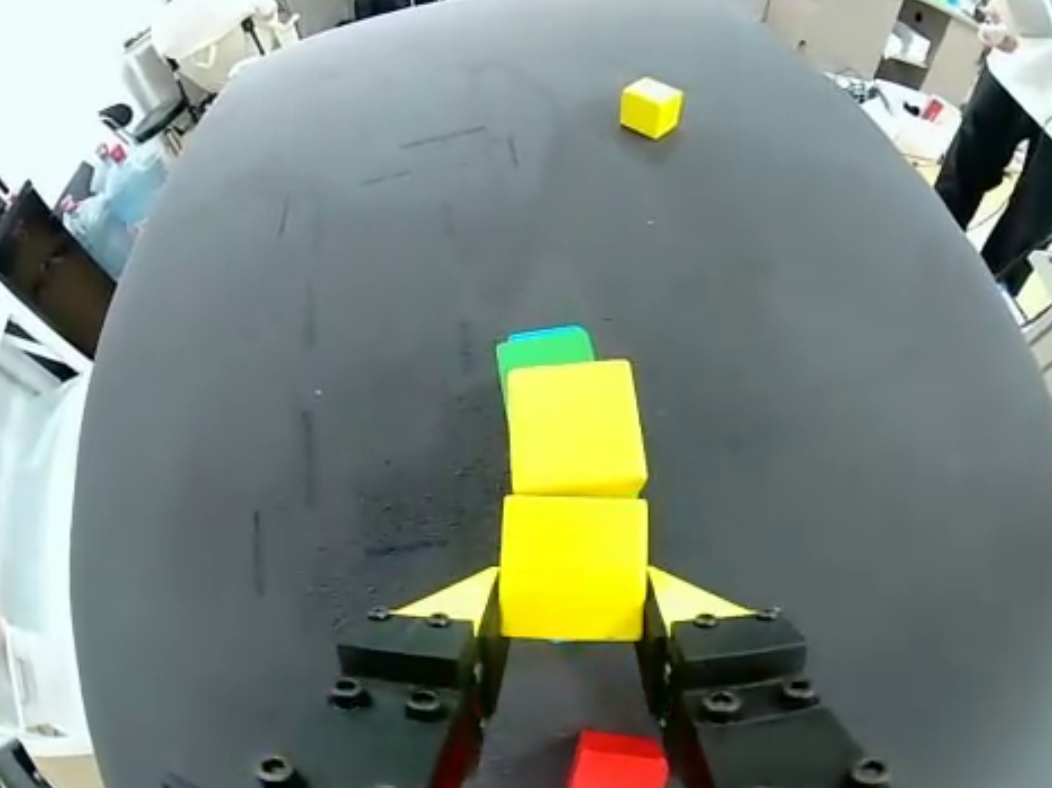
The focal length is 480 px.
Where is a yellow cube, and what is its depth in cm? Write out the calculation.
Pixel: (572, 565)
Endpoints: (500, 566), (647, 571)
Apparent span = sqrt((647 - 500)^2 + (571 - 566)^2) = 147 px
True span ≈ 3.2 cm
Distance = focal length * true span / apparent span = 480 * 3.2 / 147 = 10.4 cm
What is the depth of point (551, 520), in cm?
9.9
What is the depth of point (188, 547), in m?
0.175
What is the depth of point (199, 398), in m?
0.210
